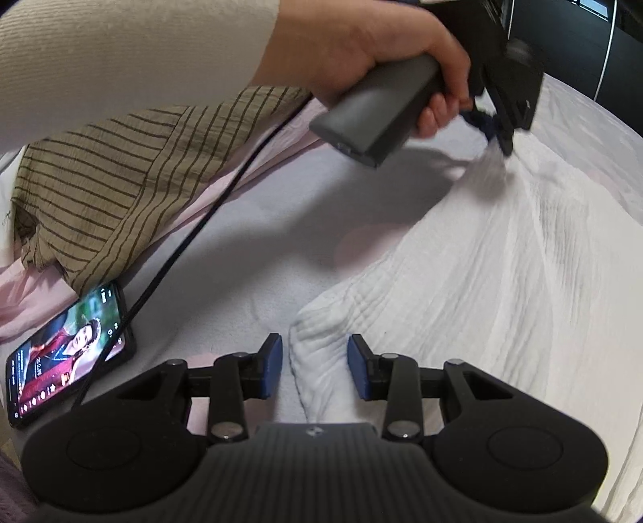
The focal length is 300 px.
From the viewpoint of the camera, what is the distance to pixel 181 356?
166 millimetres

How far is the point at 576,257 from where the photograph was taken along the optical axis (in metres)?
0.198

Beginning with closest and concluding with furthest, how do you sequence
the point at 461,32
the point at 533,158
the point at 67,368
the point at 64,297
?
1. the point at 461,32
2. the point at 67,368
3. the point at 64,297
4. the point at 533,158

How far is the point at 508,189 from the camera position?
232 mm

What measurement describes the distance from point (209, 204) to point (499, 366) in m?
0.247

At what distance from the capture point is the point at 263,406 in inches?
5.84

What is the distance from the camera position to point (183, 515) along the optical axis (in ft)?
0.104

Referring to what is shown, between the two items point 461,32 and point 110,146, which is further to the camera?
point 110,146

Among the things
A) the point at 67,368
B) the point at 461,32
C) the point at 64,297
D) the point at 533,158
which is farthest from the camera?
the point at 533,158

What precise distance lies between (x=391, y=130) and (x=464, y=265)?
106 millimetres

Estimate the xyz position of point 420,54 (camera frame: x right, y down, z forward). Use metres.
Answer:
(0.055, -0.117, 0.125)

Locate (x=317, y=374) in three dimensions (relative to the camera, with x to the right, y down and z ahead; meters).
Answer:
(0.000, 0.054, 0.154)

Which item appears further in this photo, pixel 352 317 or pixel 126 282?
pixel 126 282

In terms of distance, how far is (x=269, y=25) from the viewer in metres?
0.090

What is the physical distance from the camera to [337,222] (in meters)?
0.225

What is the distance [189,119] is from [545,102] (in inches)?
28.96

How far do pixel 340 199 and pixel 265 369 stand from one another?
0.579ft

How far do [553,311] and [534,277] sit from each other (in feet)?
0.099

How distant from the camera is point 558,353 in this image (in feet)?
0.484

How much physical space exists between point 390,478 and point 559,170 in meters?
0.397

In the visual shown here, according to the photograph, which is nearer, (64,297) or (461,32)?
(461,32)

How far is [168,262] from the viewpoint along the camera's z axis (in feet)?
0.686

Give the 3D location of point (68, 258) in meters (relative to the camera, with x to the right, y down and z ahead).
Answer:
(-0.206, -0.011, 0.186)
